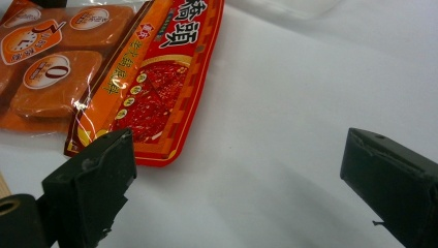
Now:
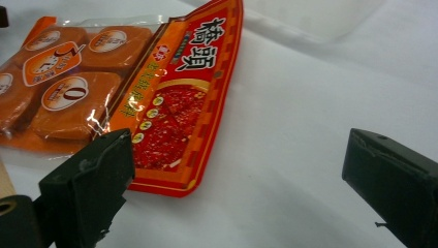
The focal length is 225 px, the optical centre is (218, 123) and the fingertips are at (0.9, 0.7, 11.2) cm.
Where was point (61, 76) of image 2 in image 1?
[42, 55]
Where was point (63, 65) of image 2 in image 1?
[43, 43]
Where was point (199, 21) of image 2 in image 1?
out of view
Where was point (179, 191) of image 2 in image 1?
[160, 161]
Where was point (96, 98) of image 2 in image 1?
[78, 76]
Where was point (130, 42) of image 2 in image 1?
[112, 21]
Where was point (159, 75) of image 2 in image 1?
[143, 53]
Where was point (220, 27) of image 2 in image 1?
[203, 2]
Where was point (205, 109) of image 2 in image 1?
[186, 83]
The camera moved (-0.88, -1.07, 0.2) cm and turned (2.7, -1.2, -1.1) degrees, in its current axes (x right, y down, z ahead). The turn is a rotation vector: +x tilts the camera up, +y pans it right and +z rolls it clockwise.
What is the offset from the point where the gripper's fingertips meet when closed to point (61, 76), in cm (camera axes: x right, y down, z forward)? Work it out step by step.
In image 1: (42, 55)
Lens distortion: small
With the camera's turn undone = (42, 55) rotated by (-2.7, 1.2, 1.1) degrees = (53, 64)
Disparity in y = 64 - 76 = -12 px
Pixels from centre = 64 - 123 = -59 px
Depth = (focal length * move down - pixels from centre * move ahead) / disparity = (225 * (-1.07) - (-59) * 0.2) / (-12) = (-240.75 - (-11.8)) / (-12) = -228.95 / (-12) = 19.1 cm
Right of the camera ~ -13.5 cm
Down from the camera ~ -4.0 cm
From the fingertips = (right, down, depth) - fingertips = (-13.5, -4.0, 19.1) - (0.9, 0.7, 11.2) = (-14.4, -4.7, 7.9) cm
If I closed now, would that point be between the fingertips? no
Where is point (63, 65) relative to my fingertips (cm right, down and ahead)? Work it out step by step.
In image 1: (43, 43)
Lens distortion: small
With the camera's turn undone = (43, 43) rotated by (-2.7, 1.2, 1.1) degrees = (54, 53)
Disparity in y = 53 - 65 = -12 px
Pixels from centre = 53 - 123 = -70 px
Depth = (focal length * move down - pixels from centre * move ahead) / disparity = (225 * (-1.07) - (-70) * 0.2) / (-12) = (-240.75 - (-14)) / (-12) = -226.75 / (-12) = 18.9 cm
Right of the camera ~ -13.2 cm
Down from the camera ~ -4.9 cm
From the fingertips = (right, down, depth) - fingertips = (-13.2, -4.9, 18.9) - (0.9, 0.7, 11.2) = (-14.1, -5.6, 7.7) cm
If I closed now, would that point be between the fingertips? no
